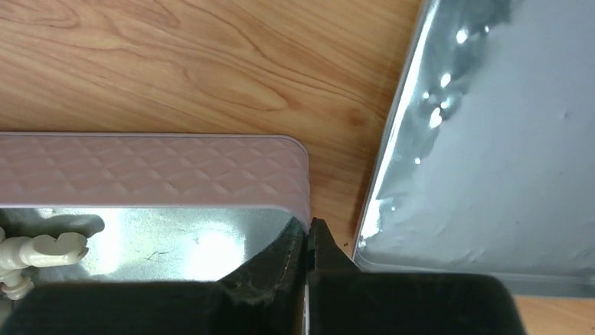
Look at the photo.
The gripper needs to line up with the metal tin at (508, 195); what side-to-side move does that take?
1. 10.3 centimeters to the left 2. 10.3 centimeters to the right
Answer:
2
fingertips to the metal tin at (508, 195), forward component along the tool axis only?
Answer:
2.2 centimeters
